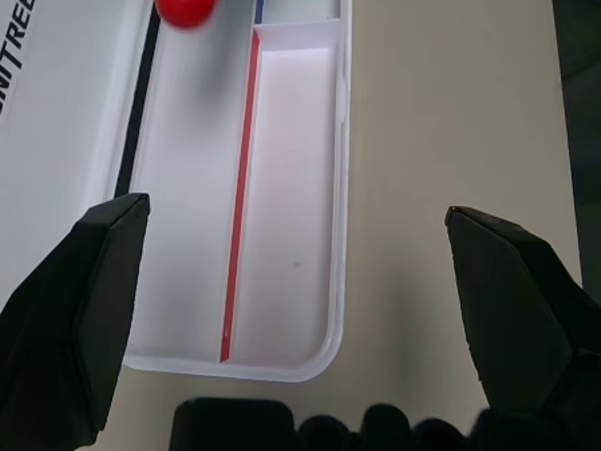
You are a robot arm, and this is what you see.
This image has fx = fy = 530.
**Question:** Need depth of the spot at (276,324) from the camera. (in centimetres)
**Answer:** 18.2 centimetres from the camera.

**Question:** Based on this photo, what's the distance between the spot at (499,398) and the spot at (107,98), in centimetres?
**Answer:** ~17.7 centimetres

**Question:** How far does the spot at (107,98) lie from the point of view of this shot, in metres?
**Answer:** I'd estimate 0.207 metres.

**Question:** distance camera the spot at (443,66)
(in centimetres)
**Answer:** Roughly 20.8 centimetres.

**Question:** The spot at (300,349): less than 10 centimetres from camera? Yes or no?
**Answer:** No

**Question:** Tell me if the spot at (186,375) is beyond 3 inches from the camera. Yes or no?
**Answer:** Yes

